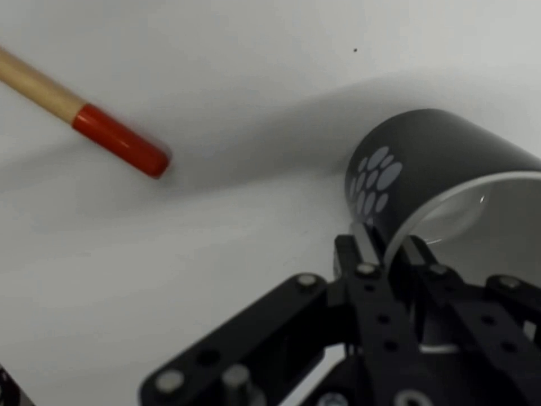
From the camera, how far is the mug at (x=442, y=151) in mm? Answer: 151
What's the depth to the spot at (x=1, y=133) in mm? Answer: 227
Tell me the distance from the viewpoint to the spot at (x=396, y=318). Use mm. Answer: 96
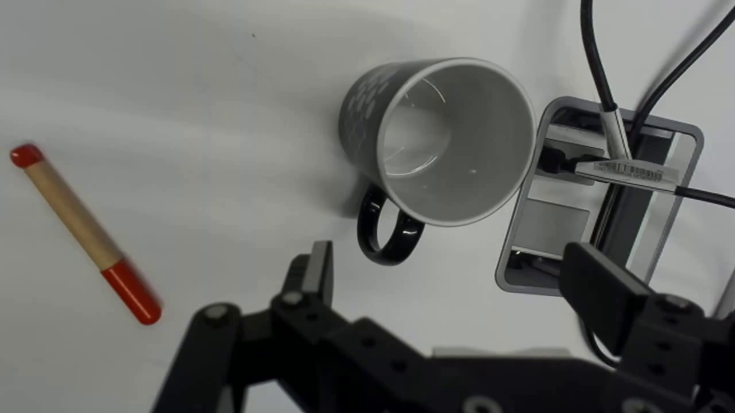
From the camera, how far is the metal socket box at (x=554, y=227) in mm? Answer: 345
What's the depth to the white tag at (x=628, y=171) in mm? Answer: 284
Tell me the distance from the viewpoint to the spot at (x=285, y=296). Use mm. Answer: 114
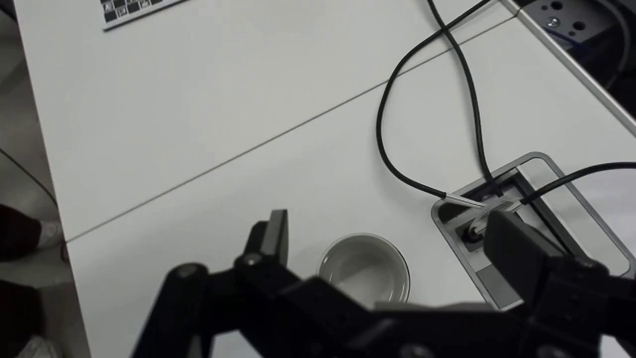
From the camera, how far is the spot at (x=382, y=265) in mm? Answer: 403
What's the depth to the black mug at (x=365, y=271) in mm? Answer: 408
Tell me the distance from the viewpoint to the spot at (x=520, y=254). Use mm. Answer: 136
